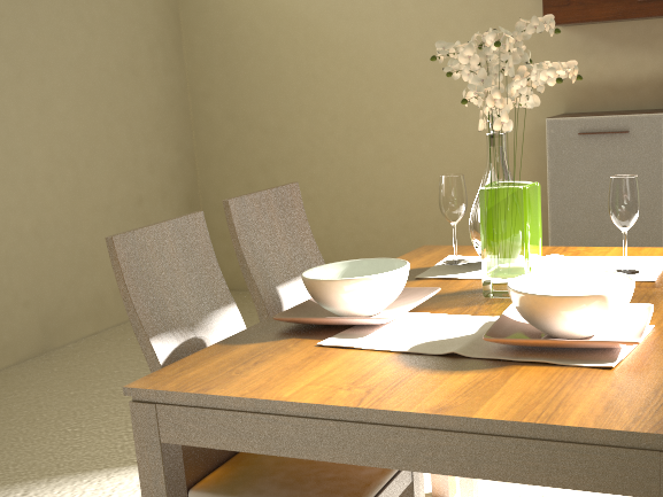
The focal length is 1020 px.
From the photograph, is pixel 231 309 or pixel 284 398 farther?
pixel 231 309

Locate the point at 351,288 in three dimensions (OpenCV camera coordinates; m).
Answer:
(0.04, 0.08, 2.07)

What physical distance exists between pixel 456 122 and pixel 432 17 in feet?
1.88

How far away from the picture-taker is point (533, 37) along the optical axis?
212 inches

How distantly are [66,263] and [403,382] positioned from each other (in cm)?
405

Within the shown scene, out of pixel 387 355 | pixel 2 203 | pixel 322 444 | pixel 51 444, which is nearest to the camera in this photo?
pixel 322 444

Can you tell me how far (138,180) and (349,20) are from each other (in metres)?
1.52

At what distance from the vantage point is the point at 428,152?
18.9 ft

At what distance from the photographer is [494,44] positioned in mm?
2079

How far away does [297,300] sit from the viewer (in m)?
2.73

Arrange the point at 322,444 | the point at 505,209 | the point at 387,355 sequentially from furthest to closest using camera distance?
the point at 505,209 > the point at 387,355 > the point at 322,444

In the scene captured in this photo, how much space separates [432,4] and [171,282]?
3.75m

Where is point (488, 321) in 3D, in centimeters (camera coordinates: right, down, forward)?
(32, 15, 205)

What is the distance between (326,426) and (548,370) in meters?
0.39

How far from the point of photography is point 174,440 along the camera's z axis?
5.90ft

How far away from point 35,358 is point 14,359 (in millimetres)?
127

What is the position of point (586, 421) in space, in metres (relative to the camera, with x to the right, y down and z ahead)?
(0.37, 0.25, 1.45)

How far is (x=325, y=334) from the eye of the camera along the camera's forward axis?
6.81ft

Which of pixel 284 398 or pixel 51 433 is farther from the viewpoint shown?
pixel 51 433

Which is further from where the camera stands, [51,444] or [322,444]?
[51,444]

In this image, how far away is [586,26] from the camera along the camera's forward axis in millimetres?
5241

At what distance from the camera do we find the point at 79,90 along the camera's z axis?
557 cm

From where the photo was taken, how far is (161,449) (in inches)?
71.5
